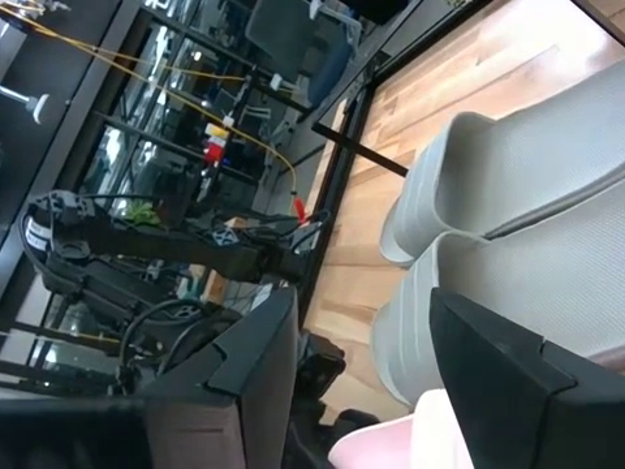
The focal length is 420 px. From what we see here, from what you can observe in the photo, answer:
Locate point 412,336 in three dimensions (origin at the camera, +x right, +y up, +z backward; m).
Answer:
(0.063, -0.064, -0.263)

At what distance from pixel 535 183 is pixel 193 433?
268 millimetres

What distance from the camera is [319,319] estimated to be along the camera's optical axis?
0.66 m

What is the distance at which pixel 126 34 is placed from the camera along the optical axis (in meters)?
4.04

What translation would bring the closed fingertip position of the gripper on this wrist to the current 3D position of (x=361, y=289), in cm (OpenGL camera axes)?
(5.0, -5.7, -46.0)

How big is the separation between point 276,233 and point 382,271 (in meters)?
0.24

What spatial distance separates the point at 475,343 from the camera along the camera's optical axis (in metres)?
0.08

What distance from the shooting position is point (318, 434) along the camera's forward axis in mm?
342

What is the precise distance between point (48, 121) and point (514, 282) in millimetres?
4451

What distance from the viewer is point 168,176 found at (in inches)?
162.12

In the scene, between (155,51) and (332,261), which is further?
(155,51)

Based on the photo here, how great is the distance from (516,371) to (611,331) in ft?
0.52

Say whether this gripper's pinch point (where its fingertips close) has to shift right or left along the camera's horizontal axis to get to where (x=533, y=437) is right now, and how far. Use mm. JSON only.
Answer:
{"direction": "right", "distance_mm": 18}

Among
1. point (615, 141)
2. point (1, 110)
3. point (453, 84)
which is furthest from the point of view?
point (1, 110)

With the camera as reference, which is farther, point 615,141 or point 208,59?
point 208,59

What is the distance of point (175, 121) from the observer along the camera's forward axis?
414.1cm

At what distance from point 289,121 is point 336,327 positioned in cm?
407.7

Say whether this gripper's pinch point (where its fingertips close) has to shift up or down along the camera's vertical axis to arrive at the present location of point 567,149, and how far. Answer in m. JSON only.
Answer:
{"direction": "up", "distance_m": 0.068}

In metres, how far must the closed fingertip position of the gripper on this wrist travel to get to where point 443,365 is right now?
0.02

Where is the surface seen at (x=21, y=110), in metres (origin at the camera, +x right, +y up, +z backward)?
(-2.517, 1.077, -3.754)

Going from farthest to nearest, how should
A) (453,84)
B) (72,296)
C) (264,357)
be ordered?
(453,84) → (72,296) → (264,357)

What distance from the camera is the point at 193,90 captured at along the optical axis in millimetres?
4121

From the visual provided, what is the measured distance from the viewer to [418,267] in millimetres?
275

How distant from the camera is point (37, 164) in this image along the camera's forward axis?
3.79 meters

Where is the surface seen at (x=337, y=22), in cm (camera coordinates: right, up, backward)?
(18.6, 153.8, -304.9)

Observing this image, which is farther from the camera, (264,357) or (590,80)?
(590,80)

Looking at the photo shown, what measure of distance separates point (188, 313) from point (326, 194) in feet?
1.28
